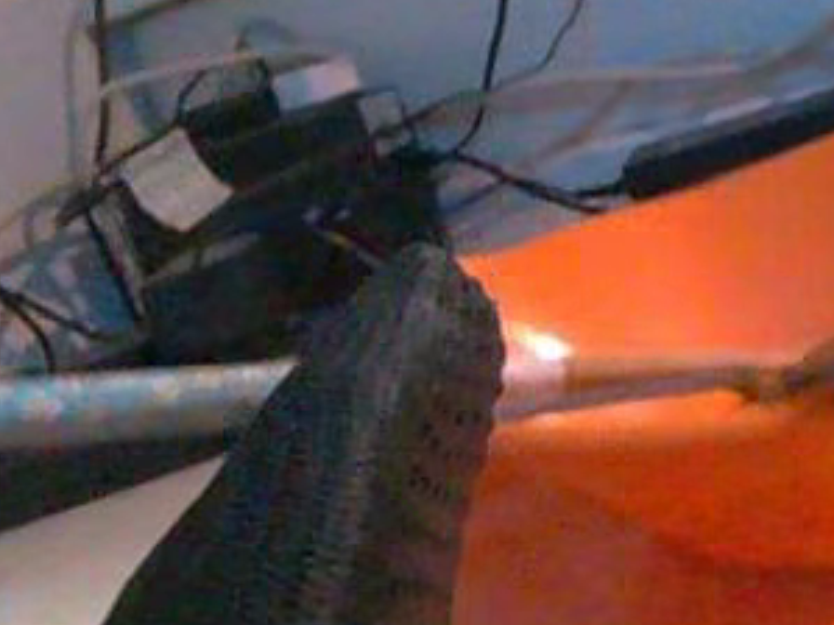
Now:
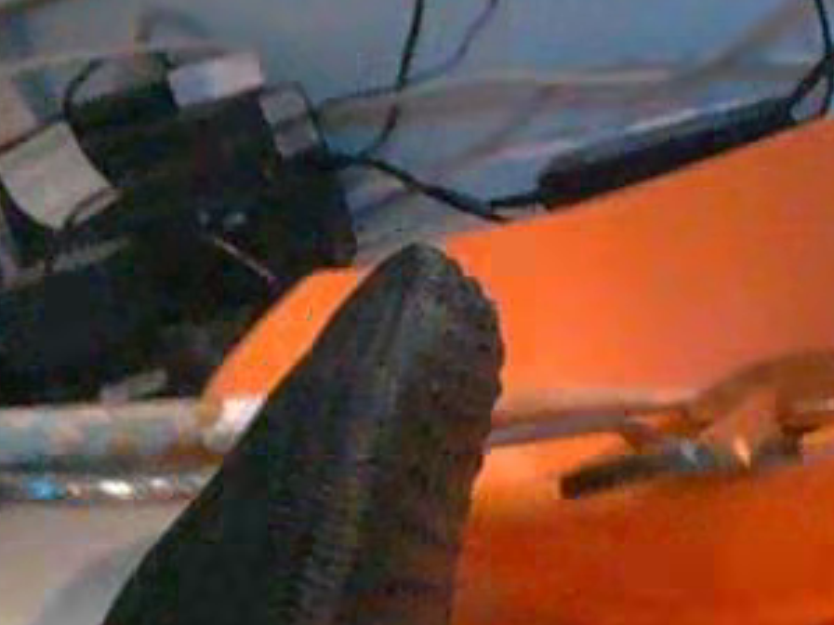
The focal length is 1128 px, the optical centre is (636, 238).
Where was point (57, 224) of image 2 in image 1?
[176, 224]
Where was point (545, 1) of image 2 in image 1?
[623, 0]
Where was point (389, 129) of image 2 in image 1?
[477, 126]
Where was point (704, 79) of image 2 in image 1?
[778, 70]
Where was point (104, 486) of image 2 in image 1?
hidden
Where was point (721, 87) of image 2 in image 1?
[794, 77]
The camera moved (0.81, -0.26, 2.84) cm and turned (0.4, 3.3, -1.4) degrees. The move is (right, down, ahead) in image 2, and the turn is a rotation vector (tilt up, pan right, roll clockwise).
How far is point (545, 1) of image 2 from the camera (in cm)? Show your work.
In image 1: (623, 0)
Lens distortion: small
With the camera's turn undone = (623, 0) rotated by (-0.4, -3.3, 1.4) degrees = (564, 7)
Disparity in x = 564 - 545 = 19 px
Pixels from centre = 564 - 636 = -72 px
Depth = (focal length · move right - pixels from centre · move ahead) / disparity = (1128 · 0.81 - (-72) · 2.84) / 19 = (913.68 - (-204.48)) / 19 = 1118.16 / 19 = 58.9 cm
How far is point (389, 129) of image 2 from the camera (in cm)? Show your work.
In image 1: (477, 126)
Lens distortion: small
With the camera's turn undone = (477, 126) rotated by (-0.4, -3.3, 1.4) degrees = (413, 128)
Disparity in x = 413 - 389 = 24 px
Pixels from centre = 413 - 636 = -223 px
Depth = (focal length · move right - pixels from centre · move ahead) / disparity = (1128 · 0.81 - (-223) · 2.84) / 24 = (913.68 - (-633.32)) / 24 = 1547 / 24 = 64.5 cm
